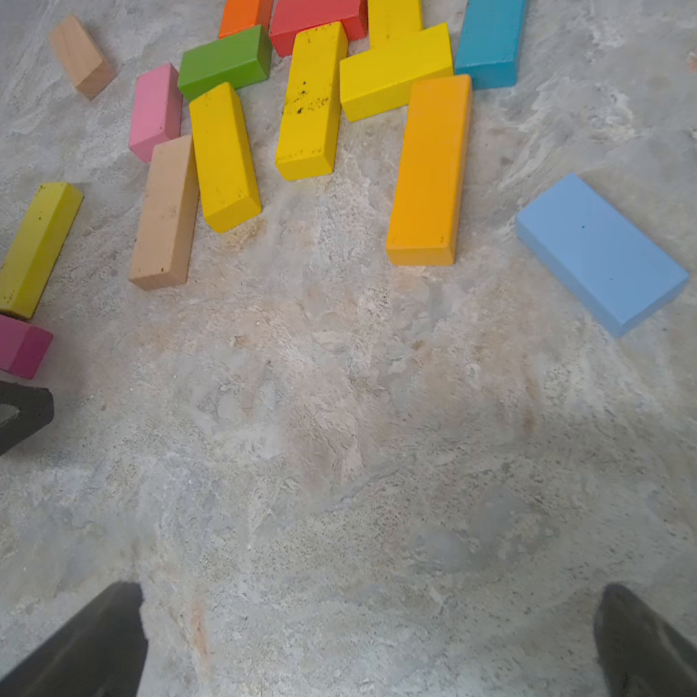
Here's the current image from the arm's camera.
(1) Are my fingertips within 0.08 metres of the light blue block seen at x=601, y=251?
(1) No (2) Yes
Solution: 1
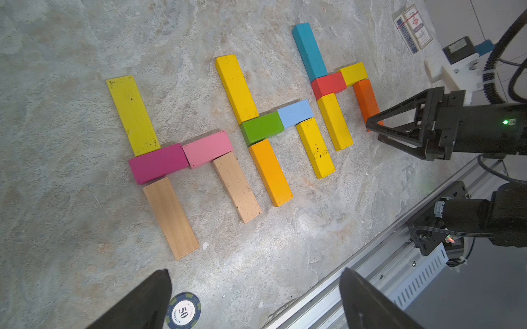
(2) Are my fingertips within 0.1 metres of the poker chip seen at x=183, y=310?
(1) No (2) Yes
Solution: 1
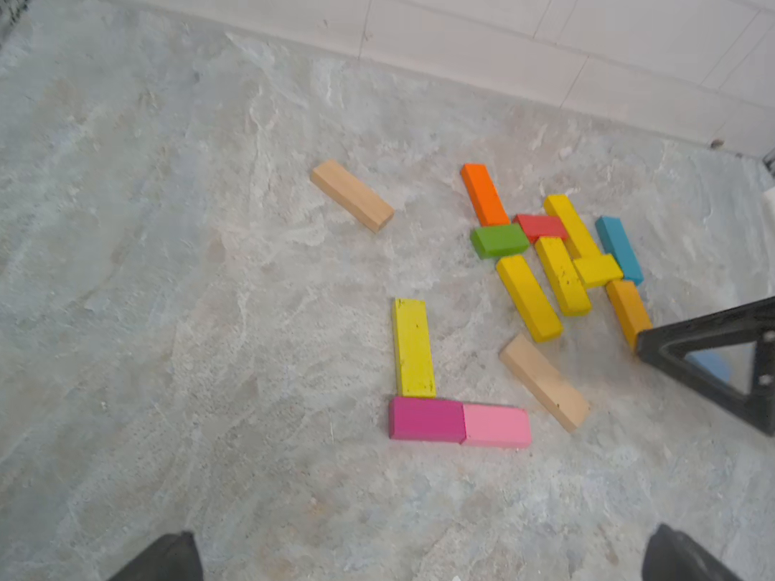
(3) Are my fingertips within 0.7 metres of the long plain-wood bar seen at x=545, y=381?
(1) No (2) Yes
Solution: 2
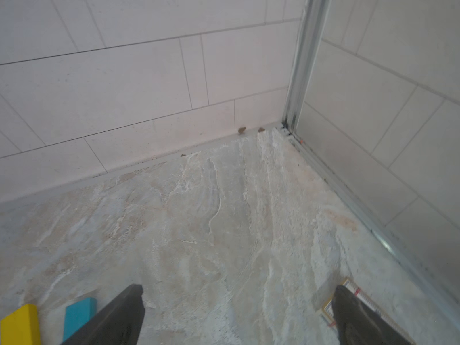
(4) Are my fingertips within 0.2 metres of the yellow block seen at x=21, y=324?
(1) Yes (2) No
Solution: 2
